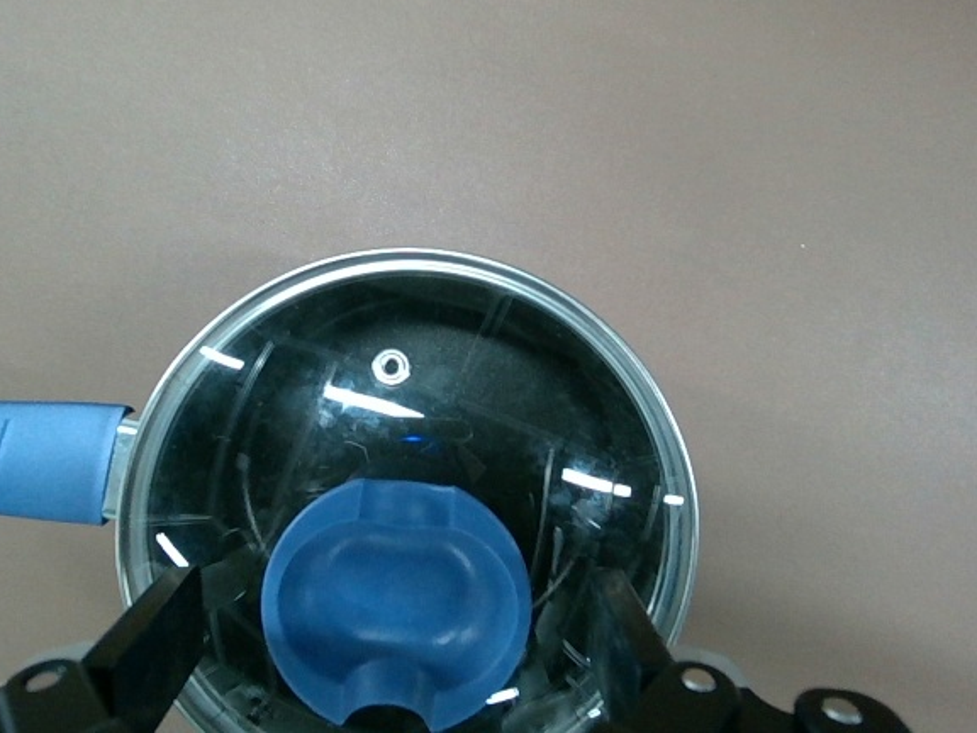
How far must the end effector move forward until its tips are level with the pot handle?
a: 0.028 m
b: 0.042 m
b
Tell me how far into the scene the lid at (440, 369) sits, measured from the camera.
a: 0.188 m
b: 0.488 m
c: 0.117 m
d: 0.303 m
a
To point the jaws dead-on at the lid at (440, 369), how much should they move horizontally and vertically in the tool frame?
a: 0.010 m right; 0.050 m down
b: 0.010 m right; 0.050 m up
b
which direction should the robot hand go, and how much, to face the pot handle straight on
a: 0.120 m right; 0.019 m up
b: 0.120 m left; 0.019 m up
b
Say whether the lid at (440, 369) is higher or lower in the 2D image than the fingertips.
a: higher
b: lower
a
